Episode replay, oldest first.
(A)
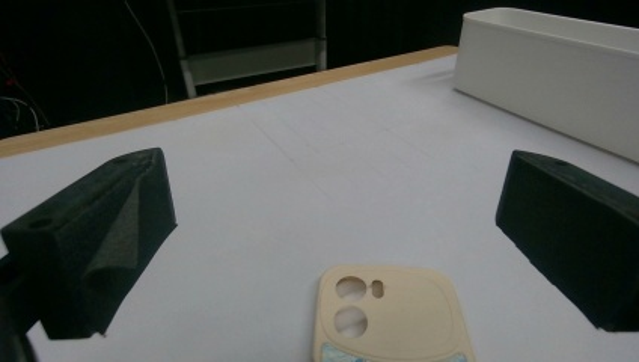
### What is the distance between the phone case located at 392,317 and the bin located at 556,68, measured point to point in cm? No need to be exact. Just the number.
32

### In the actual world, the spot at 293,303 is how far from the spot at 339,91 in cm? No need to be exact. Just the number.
34

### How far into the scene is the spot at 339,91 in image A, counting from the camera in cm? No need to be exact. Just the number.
46

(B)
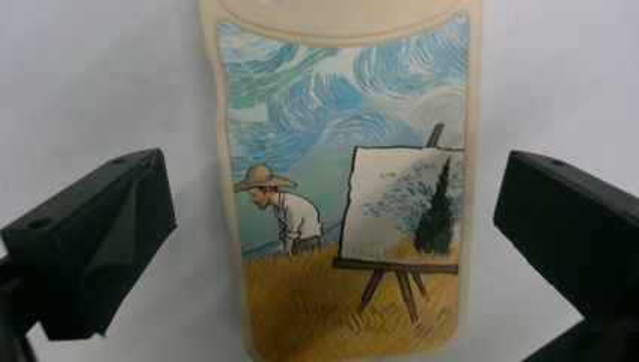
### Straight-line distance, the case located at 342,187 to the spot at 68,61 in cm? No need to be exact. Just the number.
9

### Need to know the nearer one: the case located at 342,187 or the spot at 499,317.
case located at 342,187

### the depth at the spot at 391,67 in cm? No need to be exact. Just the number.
10

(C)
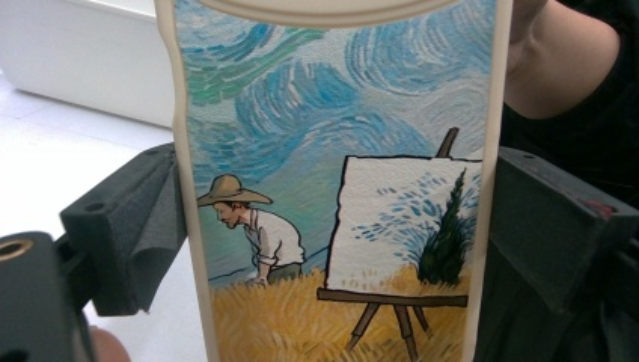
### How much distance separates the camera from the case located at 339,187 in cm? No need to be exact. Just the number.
8

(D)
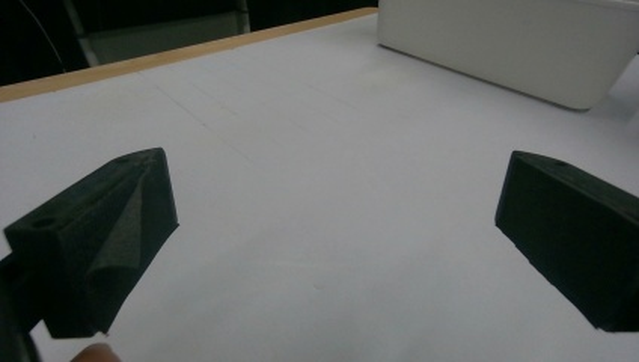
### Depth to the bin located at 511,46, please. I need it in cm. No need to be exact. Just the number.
33

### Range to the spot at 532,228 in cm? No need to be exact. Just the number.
8

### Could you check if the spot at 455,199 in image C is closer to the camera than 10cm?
yep

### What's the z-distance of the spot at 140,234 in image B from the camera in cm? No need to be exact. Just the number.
7

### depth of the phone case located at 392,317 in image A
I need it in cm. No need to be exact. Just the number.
19

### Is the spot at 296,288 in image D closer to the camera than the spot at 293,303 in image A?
yep

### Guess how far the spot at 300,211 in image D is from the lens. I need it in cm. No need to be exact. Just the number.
21

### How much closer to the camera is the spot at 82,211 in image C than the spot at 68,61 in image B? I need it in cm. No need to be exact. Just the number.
4

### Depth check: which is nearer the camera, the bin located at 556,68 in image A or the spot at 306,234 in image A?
spot at 306,234 in image A

